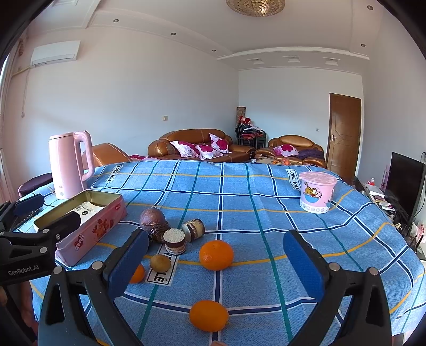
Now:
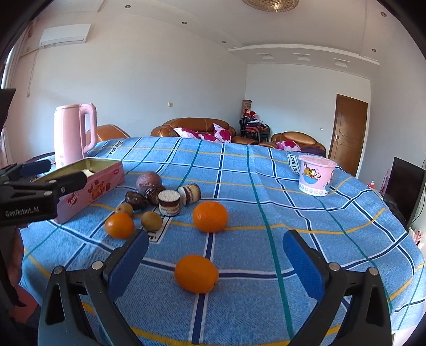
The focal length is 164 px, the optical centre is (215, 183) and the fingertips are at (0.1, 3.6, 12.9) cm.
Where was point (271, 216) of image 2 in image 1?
[275, 247]
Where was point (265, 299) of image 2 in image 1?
[271, 330]
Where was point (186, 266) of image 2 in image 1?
[199, 311]
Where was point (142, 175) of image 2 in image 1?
[145, 213]
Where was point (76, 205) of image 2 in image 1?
[82, 247]
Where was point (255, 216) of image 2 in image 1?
[259, 248]
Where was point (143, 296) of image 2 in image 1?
[163, 337]
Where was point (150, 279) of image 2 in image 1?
[167, 321]
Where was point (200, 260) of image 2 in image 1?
[211, 304]
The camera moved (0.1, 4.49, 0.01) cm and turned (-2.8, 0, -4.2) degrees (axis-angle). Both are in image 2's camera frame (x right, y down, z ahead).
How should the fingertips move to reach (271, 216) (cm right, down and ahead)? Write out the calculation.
Match in image 1: (275, 247)
Lens distortion: too large to triangulate
Depth by eye ≈ 23.9 cm
Right of the camera ≈ 8.8 cm
Down from the camera ≈ 5.2 cm
Offset = (right, down, depth) - fingertips = (8.8, 5.2, 23.9) - (0.1, 3.6, 12.9) = (8.7, 1.6, 11.0) cm
Would closing now pinch that exact spot? no
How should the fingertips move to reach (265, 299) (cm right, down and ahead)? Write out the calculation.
Match in image 1: (271, 330)
Lens distortion: too large to triangulate
Depth by eye ≈ 11.8 cm
Right of the camera ≈ 4.7 cm
Down from the camera ≈ 10.8 cm
Offset = (right, down, depth) - fingertips = (4.7, 10.8, 11.8) - (0.1, 3.6, 12.9) = (4.6, 7.2, -1.1) cm
Would closing now pinch that exact spot? no
